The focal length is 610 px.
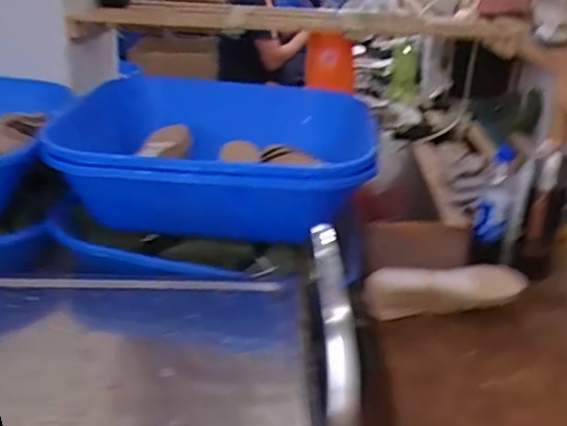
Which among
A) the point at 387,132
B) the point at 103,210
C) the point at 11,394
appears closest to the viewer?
the point at 11,394

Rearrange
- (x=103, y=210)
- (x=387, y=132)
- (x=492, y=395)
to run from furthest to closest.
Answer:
(x=387, y=132) > (x=103, y=210) > (x=492, y=395)

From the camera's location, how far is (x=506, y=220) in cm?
110.2

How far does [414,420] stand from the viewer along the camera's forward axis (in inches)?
30.81

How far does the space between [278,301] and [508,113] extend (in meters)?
1.56

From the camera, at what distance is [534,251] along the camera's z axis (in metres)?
1.12

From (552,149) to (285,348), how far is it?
0.60 m

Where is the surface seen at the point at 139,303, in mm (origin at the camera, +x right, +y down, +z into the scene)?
(-227, 144, 958)

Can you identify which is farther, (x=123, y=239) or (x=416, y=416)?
(x=123, y=239)

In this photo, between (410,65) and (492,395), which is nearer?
(492,395)

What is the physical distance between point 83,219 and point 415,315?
0.67 m

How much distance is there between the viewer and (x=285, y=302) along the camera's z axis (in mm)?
979

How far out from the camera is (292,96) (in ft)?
4.82

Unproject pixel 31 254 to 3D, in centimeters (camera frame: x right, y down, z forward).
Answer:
(-45.2, 7.4, 108.7)

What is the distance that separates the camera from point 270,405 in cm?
80.4

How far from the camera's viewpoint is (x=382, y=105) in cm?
222.3

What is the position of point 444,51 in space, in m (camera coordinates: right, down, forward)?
(0.524, -0.524, 1.967)

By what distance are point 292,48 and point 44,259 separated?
1.83 metres

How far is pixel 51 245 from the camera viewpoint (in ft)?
3.56

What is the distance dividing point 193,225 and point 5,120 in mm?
489

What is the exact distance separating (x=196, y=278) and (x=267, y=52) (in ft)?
6.37

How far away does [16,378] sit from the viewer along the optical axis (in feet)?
2.55

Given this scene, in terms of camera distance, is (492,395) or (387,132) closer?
(492,395)
